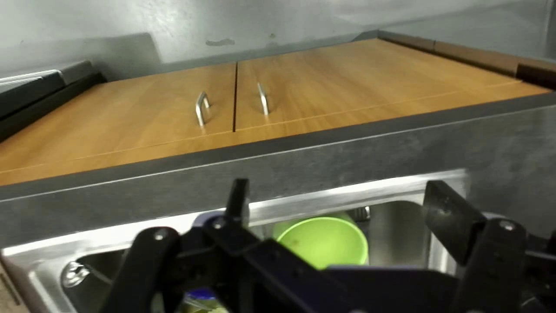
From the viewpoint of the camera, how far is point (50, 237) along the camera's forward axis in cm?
34.6

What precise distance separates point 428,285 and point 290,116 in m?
0.41

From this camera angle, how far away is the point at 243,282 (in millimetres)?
95

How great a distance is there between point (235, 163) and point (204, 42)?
0.83m

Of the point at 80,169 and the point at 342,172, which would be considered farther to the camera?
the point at 80,169

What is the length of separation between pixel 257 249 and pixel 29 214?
13.74 inches

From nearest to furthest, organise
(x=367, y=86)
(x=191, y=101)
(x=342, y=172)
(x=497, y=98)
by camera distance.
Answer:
(x=342, y=172) < (x=497, y=98) < (x=367, y=86) < (x=191, y=101)

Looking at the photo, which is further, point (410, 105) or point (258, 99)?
point (258, 99)

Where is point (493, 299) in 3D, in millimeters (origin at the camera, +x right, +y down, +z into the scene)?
(49, 33, 73)

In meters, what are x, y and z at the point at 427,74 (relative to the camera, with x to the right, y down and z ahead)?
(0.268, -0.147, 0.573)

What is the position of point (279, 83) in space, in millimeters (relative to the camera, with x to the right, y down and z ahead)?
(3, -156, 680)

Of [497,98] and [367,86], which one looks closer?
[497,98]

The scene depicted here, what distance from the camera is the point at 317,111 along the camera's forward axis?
0.49 m

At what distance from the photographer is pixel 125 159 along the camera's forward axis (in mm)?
444

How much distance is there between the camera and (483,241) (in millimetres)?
99

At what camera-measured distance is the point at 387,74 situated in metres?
0.61

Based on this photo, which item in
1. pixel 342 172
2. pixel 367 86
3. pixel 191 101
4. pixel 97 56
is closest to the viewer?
pixel 342 172

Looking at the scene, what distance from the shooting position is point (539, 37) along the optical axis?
1.15 m

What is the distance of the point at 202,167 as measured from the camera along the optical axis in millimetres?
330

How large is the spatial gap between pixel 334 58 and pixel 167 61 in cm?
57.3

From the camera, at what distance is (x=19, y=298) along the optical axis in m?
0.38

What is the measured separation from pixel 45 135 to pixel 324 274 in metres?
0.68

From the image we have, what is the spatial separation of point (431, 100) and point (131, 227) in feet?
1.41
